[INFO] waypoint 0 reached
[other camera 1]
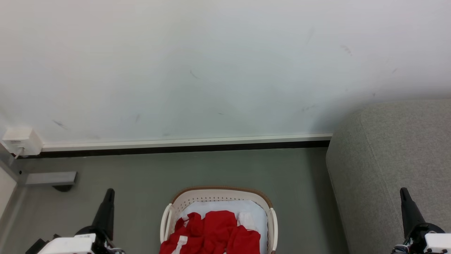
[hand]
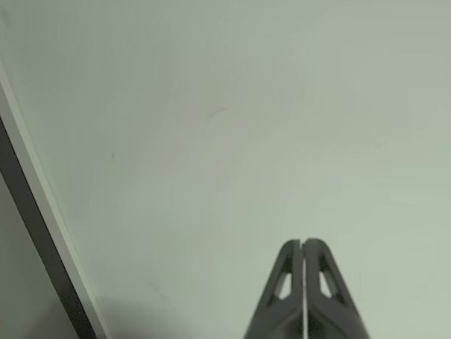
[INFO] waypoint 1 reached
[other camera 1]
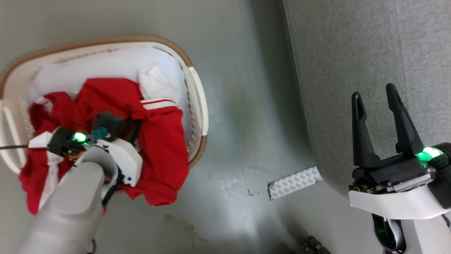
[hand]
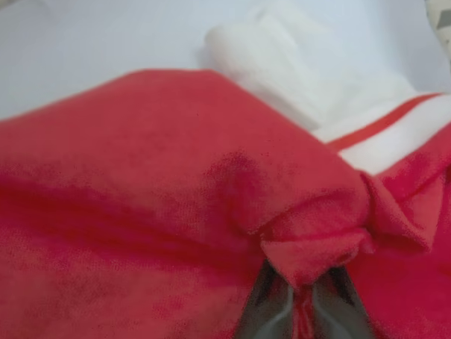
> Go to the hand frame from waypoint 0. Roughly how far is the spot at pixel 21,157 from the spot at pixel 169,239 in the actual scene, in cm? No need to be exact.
27 cm
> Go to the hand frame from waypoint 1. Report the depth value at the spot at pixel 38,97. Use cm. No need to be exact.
14 cm
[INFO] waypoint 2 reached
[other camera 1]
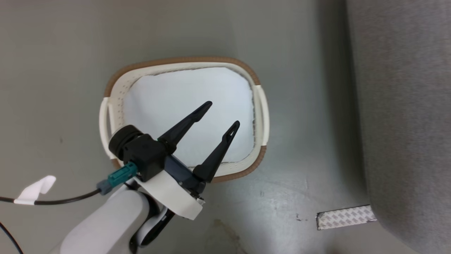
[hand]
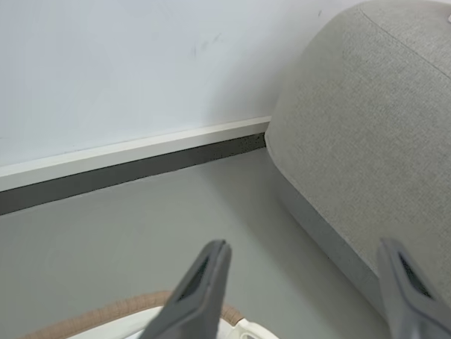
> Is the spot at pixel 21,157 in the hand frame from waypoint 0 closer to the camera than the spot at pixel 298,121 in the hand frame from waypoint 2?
no
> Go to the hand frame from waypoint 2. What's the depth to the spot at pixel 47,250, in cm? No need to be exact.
47 cm
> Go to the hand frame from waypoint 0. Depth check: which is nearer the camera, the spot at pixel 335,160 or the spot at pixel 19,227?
the spot at pixel 335,160
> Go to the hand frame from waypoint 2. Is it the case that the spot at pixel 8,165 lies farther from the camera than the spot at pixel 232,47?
no
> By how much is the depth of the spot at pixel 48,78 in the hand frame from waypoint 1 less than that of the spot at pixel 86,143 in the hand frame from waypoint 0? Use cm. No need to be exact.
50 cm
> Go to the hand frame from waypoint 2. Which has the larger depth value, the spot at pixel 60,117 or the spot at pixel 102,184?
the spot at pixel 102,184
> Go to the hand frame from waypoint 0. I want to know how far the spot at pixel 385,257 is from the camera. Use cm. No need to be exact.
62 cm
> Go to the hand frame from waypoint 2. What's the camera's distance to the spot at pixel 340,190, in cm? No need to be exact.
43 cm
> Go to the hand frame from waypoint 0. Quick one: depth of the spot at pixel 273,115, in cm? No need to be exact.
55 cm
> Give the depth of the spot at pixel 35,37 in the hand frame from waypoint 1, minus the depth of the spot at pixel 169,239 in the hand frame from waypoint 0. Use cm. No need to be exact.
-55 cm
